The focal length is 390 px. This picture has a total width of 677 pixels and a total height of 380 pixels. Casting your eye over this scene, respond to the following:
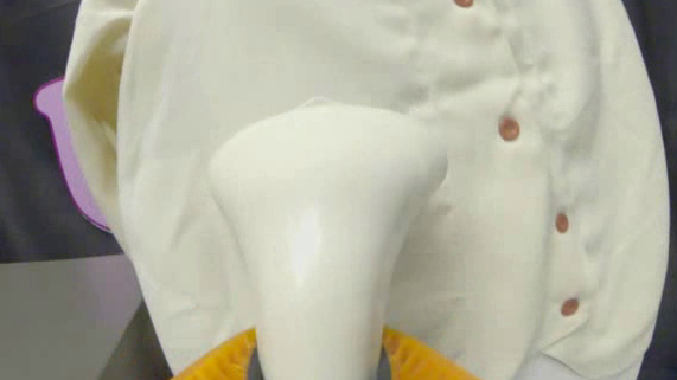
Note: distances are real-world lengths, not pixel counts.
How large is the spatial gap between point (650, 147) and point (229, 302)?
33.3 cm

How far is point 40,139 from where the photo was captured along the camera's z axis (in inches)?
18.07

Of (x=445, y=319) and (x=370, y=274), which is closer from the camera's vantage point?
(x=370, y=274)

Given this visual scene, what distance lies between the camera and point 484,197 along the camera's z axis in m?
0.209

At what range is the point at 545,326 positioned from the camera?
0.729ft

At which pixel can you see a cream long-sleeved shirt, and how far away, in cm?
[374,66], 19.6 cm

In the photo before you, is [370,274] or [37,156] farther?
[37,156]

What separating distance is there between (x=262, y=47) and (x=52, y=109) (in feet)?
1.541

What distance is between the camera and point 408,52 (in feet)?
0.654

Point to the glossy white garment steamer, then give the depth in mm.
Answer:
[320,220], 122 mm

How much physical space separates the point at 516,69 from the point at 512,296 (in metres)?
0.160

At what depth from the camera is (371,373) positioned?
0.109 metres

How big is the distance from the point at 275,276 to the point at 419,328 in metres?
0.121

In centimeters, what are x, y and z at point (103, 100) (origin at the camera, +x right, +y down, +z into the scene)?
(-13.0, -5.5, 18.2)

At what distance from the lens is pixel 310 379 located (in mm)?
103

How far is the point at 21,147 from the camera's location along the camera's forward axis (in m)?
0.452

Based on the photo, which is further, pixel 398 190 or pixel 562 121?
pixel 562 121

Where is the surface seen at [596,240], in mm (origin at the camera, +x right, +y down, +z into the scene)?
(189, 46, 238)

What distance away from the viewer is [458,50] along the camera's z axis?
0.205m
